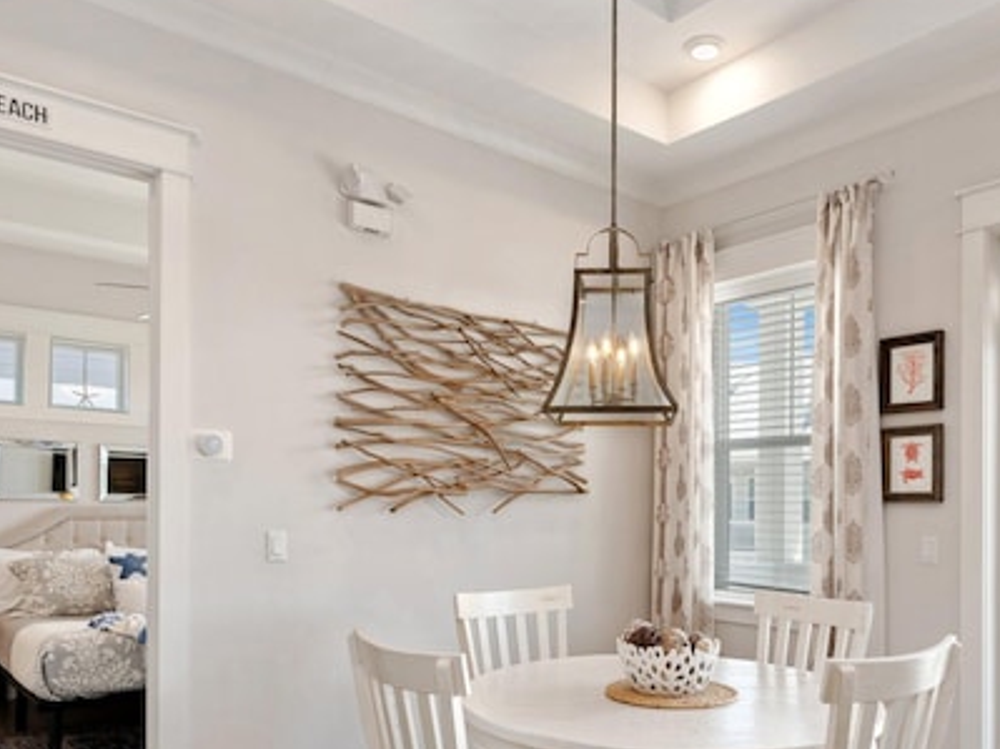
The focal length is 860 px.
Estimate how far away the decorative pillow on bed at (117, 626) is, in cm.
440.6
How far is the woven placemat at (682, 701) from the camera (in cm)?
235.4
